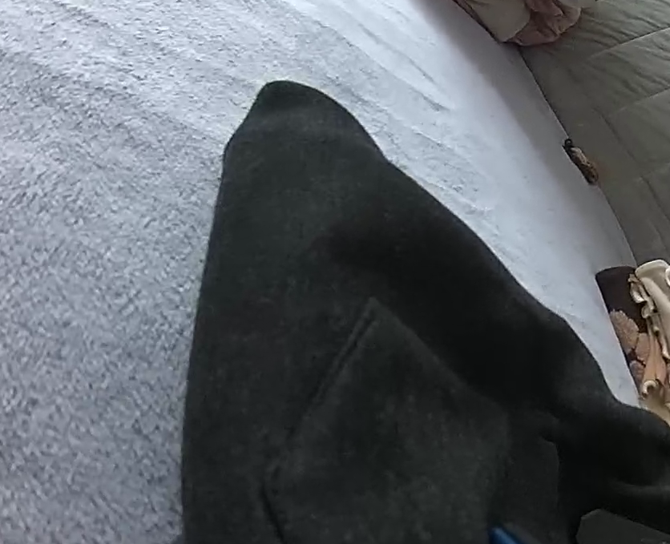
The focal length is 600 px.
From where the picture was taken, the spot at 574,298 is about 20.0 inches away.
Between the spot at 649,399 and the spot at 185,4, the nearer to the camera turns out to be the spot at 185,4.
Weighing the spot at 206,100 against the spot at 373,42 for camera distance, the nearer is the spot at 206,100.
Of the pair the spot at 75,229 and the spot at 222,60, the one farther out is the spot at 222,60.
Going straight from the spot at 574,298 to the spot at 185,4 covers 15.8 inches.
In the real scene, the spot at 649,399 and the spot at 206,100 are separated by 18.7 inches, point to point.
Taking depth into account, the spot at 75,229 and the spot at 373,42 are 14.6 inches apart.
